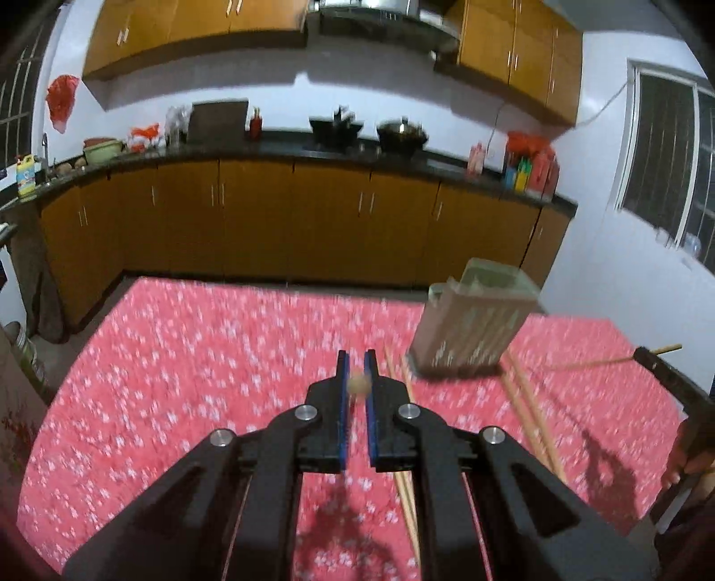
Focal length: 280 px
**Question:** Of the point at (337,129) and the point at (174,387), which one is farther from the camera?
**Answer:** the point at (337,129)

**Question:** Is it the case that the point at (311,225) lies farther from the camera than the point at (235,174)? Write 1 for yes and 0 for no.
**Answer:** 1

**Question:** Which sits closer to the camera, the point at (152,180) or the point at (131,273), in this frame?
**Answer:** the point at (152,180)

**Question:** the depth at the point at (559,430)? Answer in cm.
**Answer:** approximately 26.9 cm

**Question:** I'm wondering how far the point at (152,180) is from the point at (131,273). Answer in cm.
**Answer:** approximately 66.0 cm

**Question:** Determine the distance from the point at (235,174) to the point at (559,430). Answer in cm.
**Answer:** approximately 145.9 cm

